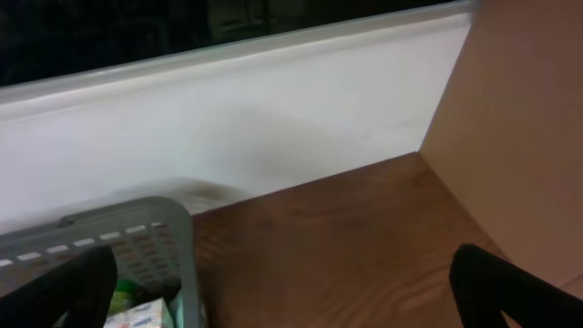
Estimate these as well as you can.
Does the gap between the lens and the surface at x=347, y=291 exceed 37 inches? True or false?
false
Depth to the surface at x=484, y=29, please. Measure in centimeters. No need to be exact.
55 centimeters
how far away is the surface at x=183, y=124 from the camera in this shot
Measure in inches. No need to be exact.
21 inches
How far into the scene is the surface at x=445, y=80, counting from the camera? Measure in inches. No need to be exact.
26 inches
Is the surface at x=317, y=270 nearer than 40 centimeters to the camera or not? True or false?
false
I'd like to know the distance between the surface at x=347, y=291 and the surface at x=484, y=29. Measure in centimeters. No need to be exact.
57 centimeters
